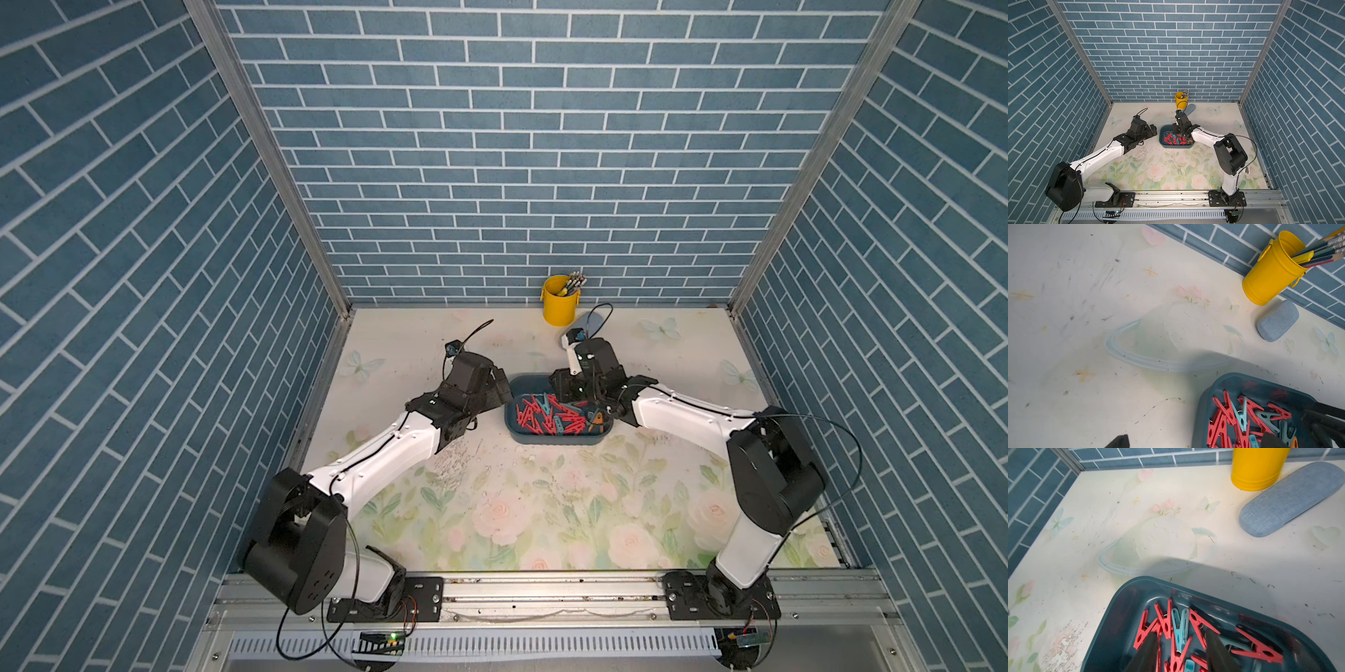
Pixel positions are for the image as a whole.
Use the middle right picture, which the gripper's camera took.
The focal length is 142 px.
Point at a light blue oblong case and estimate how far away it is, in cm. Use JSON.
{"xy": [1278, 320], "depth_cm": 33.8}
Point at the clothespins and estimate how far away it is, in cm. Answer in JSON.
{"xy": [1229, 417], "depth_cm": 25.0}
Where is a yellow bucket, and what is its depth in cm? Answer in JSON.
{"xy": [1270, 276], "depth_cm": 31.3}
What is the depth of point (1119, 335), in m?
0.234
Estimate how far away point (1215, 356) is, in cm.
29.0
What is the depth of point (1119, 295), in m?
0.254
